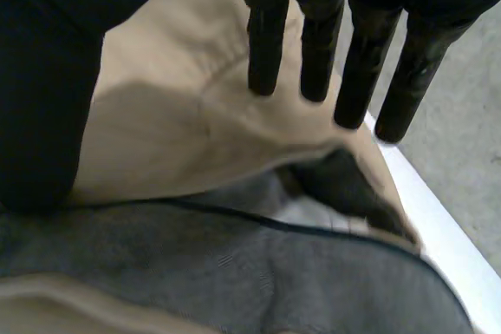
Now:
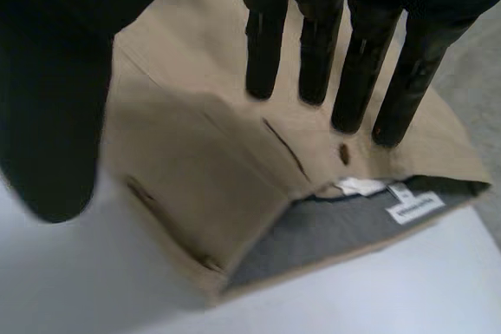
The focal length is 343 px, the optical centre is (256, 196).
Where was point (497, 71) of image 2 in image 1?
out of view
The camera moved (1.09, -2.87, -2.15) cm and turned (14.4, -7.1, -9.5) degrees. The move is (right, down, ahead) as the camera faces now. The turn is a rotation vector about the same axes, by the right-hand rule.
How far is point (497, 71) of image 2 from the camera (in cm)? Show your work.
In image 1: out of view, so can't triangulate
Depth by eye ≈ 52.7 cm
